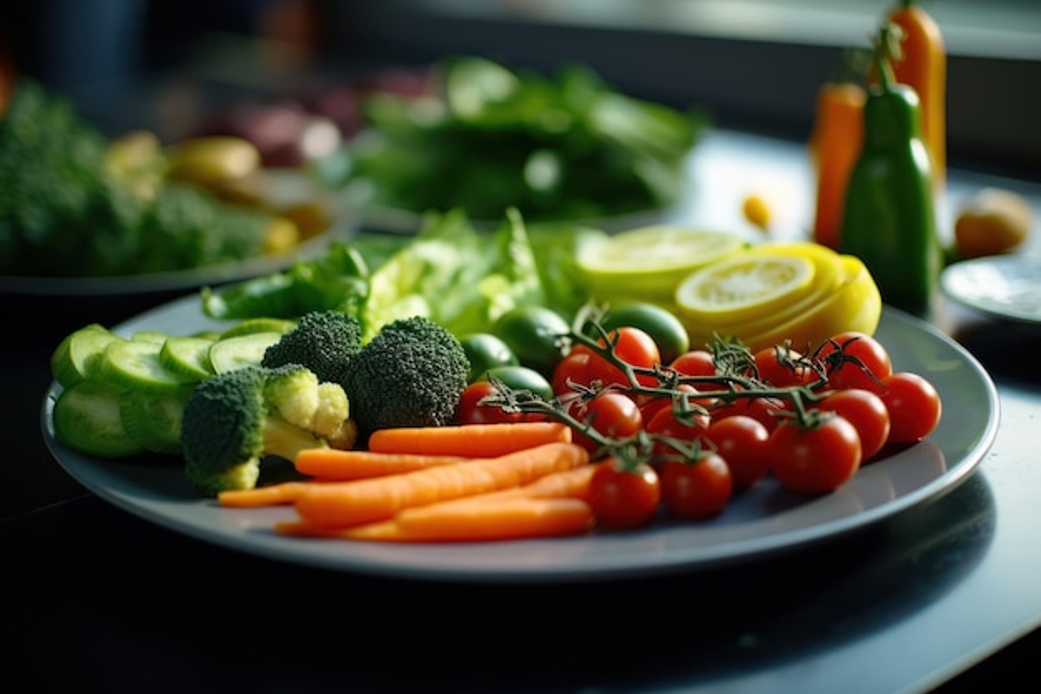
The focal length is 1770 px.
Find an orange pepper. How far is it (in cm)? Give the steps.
Location: (835, 153)
Endpoints: (825, 245), (842, 82)
Span in pixels = √((842 - 825)² + (245 - 82)²) = 164 px
Actual span ≈ 7.8 cm
Distance from the camera = focal length × actual span / span in pixels = 1770 × 7.8 / 164 = 84.2 cm
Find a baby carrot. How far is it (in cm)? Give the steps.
Location: (466, 523)
Endpoints: (276, 530), (592, 516)
Span in pixels = √((592 - 276)² + (530 - 516)²) = 316 px
Actual span ≈ 9.3 cm
Distance from the camera = focal length × actual span / span in pixels = 1770 × 9.3 / 316 = 52.1 cm
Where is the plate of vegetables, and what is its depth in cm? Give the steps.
Location: (587, 550)
Endpoints: (82, 483), (980, 456)
Span in pixels = √((980 - 82)² + (483 - 456)²) = 898 px
Actual span ≈ 27.1 cm
Distance from the camera = focal length × actual span / span in pixels = 1770 × 27.1 / 898 = 53.4 cm
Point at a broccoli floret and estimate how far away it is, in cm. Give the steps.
Location: (258, 423)
Endpoints: (182, 446), (346, 396)
Span in pixels = √((346 - 182)² + (446 - 396)²) = 171 px
Actual span ≈ 5.4 cm
Distance from the camera = focal length × actual span / span in pixels = 1770 × 5.4 / 171 = 55.9 cm
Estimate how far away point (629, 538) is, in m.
0.525
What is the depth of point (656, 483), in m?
0.532
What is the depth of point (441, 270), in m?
0.725
